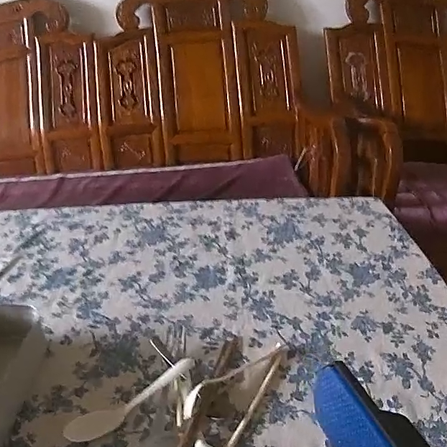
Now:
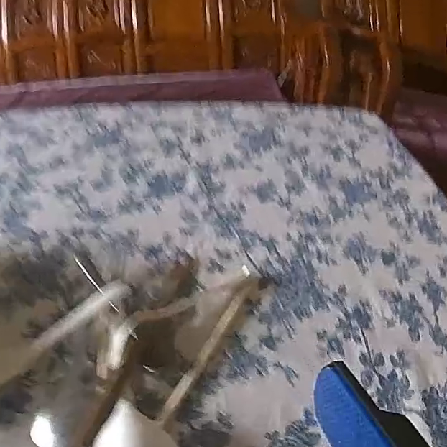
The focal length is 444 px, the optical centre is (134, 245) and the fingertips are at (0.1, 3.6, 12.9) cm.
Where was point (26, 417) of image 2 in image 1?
out of view
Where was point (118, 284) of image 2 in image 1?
[183, 358]
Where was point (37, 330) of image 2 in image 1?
[124, 395]
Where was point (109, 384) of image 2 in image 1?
[185, 430]
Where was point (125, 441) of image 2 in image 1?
out of view
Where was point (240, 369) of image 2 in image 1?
[278, 415]
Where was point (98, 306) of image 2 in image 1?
[170, 376]
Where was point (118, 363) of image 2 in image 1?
[190, 414]
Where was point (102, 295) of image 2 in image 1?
[172, 368]
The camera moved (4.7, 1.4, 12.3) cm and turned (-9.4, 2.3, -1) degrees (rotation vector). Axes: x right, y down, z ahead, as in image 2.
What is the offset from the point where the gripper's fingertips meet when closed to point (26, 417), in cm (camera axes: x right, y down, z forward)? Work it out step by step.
In image 1: out of view, so can't triangulate
Depth by eye ≈ 28.0 cm
Right of the camera ≈ -7.3 cm
Down from the camera ≈ 11.7 cm
Offset = (right, down, depth) - fingertips = (-7.3, 11.7, 28.0) - (0.1, 3.6, 12.9) = (-7.4, 8.1, 15.1) cm
Between the fingers? no
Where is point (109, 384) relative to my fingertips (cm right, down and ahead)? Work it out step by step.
In image 1: (185, 430)
Lens distortion: too large to triangulate
Depth by eye ≈ 29.0 cm
Right of the camera ≈ -1.7 cm
Down from the camera ≈ 9.4 cm
Offset = (right, down, depth) - fingertips = (-1.7, 9.4, 29.0) - (0.1, 3.6, 12.9) = (-1.8, 5.8, 16.1) cm
Between the fingers? no
